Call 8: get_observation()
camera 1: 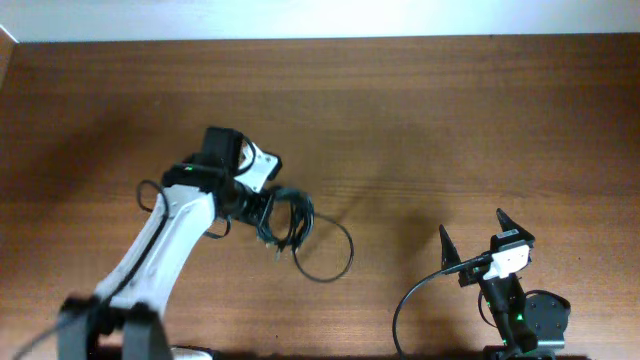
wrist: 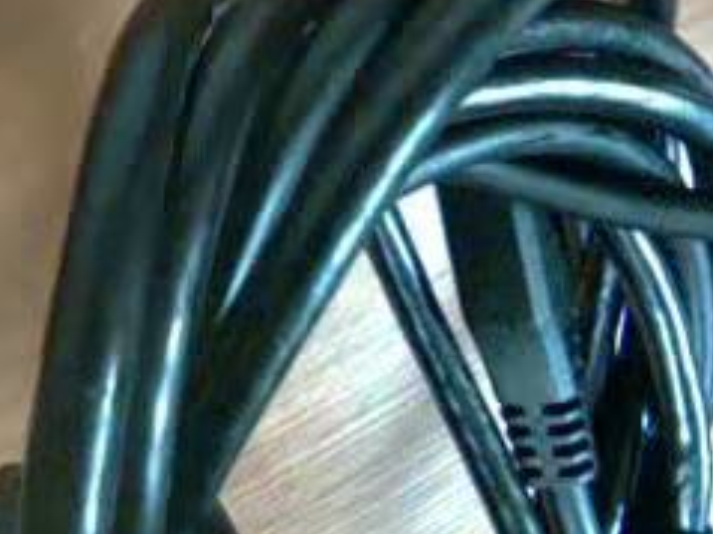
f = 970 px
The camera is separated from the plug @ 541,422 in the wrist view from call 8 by 13.5 cm.
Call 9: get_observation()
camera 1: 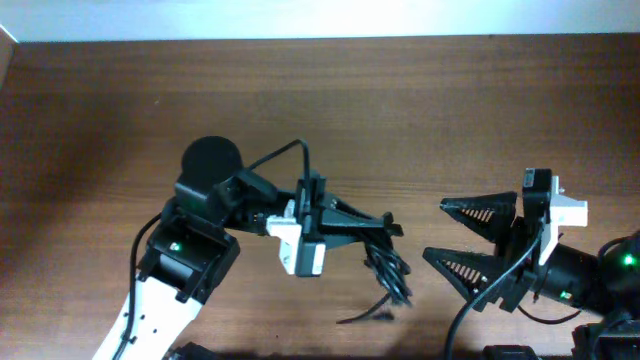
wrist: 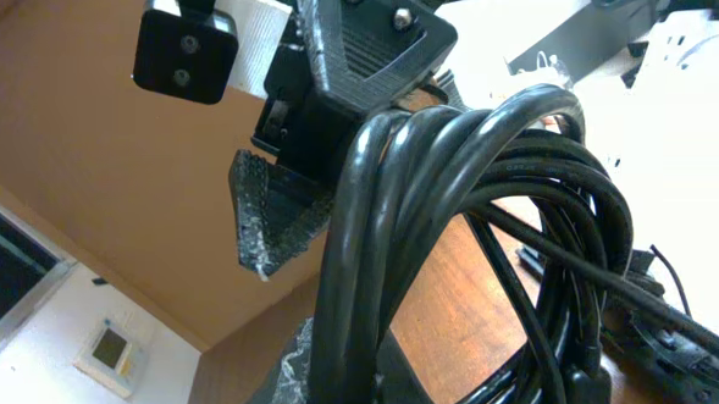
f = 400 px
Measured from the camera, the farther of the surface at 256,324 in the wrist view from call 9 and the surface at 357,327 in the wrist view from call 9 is the surface at 256,324 in the wrist view from call 9.
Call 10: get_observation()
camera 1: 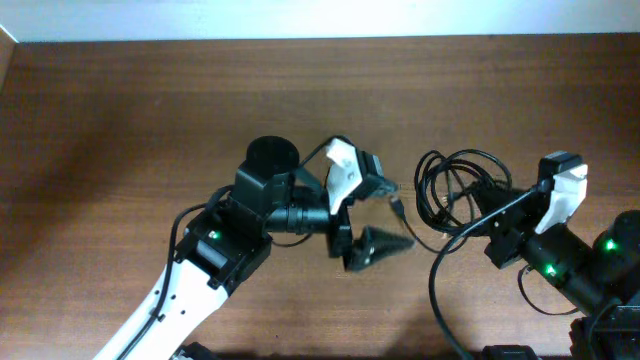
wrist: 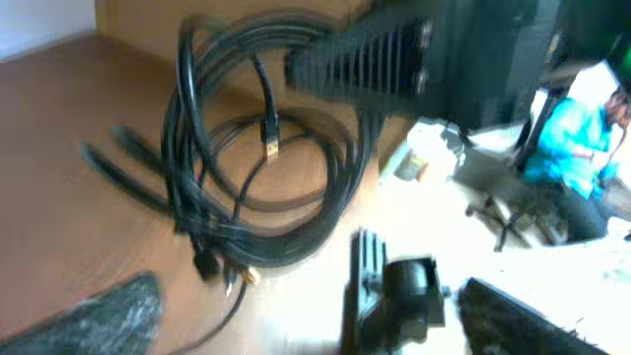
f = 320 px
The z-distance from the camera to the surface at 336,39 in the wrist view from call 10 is 14.2 cm.
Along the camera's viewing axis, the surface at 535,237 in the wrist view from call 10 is 268.8 cm out.
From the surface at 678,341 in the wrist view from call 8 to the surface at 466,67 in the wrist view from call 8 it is 6.7 cm.
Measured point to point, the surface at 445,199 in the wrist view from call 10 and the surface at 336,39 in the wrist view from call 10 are 278.8 cm apart.
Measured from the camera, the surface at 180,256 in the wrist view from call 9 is 91.3 cm away.
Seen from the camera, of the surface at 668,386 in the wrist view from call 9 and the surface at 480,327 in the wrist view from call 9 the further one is the surface at 480,327 in the wrist view from call 9.
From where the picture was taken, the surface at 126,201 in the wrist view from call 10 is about 48.1 cm away.
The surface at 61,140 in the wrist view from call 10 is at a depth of 51.6 cm.
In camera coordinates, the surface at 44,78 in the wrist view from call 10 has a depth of 60.6 cm.
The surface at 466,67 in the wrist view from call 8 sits 8.6 cm from the camera.
